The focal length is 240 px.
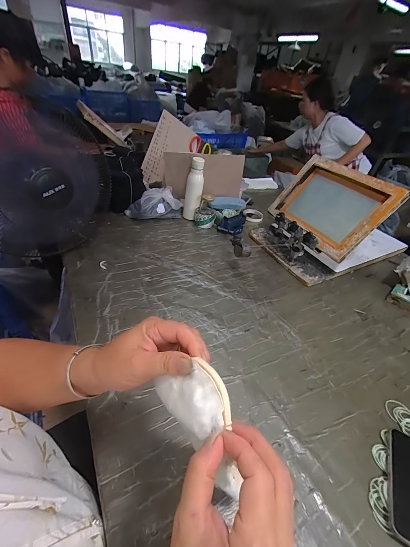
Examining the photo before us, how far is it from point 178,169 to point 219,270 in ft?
1.631

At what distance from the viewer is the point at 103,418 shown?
42.1 centimetres

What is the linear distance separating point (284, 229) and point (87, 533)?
33.17 inches

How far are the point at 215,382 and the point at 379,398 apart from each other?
495mm

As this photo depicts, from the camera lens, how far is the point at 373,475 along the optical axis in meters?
0.394

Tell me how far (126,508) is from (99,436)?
0.349ft

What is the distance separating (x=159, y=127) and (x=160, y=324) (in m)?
1.066

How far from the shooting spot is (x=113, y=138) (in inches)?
54.76

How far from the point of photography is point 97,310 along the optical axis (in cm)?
60.3

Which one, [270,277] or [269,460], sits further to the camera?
[270,277]

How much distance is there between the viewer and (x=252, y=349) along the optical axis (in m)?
0.568

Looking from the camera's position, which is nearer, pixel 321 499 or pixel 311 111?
pixel 321 499

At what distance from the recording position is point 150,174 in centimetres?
109.8

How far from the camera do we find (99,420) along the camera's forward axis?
417 millimetres

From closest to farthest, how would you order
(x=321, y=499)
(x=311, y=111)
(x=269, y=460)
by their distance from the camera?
(x=269, y=460) < (x=321, y=499) < (x=311, y=111)

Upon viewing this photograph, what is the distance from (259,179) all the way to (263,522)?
145.7 centimetres

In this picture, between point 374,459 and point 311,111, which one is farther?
point 311,111

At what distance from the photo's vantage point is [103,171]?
3.179 ft

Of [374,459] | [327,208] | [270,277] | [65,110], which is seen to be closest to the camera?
[374,459]

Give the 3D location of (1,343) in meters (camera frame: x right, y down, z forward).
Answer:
(-0.275, 0.095, 0.325)

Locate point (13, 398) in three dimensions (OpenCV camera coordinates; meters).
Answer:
(-0.217, 0.141, 0.272)

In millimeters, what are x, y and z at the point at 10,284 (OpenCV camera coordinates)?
(-746, 41, 926)

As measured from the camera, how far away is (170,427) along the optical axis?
0.422 metres
